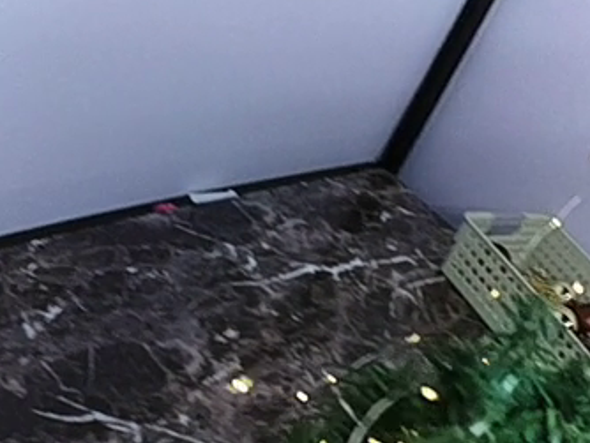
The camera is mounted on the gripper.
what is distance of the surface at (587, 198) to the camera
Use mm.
794 millimeters

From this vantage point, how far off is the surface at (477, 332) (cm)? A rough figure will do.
67 centimeters

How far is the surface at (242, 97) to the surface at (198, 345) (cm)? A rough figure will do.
29 centimeters

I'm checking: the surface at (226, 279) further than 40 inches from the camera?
no

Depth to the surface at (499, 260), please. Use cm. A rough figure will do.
67 centimeters

